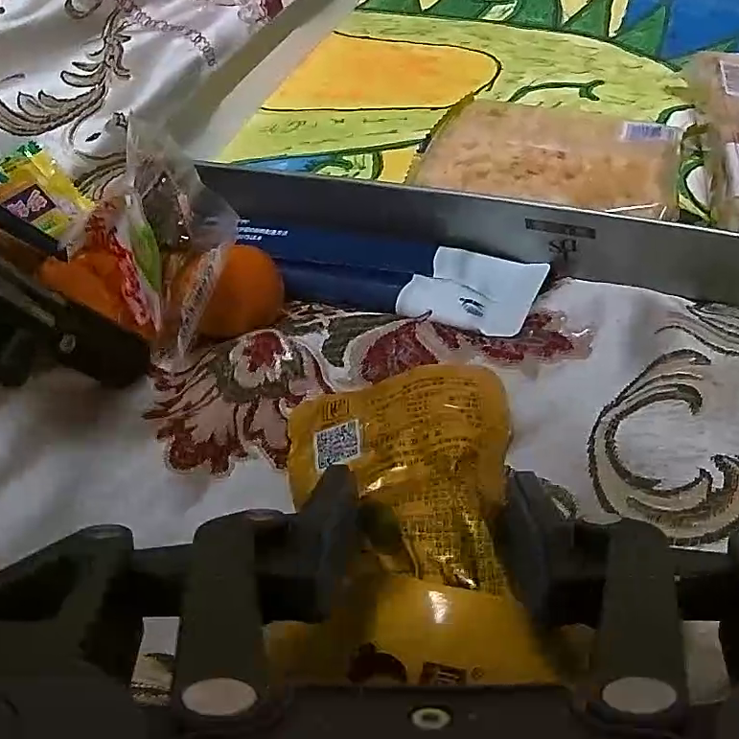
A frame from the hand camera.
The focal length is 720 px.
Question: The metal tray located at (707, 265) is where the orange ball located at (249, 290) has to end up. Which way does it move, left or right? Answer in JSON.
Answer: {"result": "right"}

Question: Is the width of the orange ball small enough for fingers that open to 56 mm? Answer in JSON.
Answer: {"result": true}

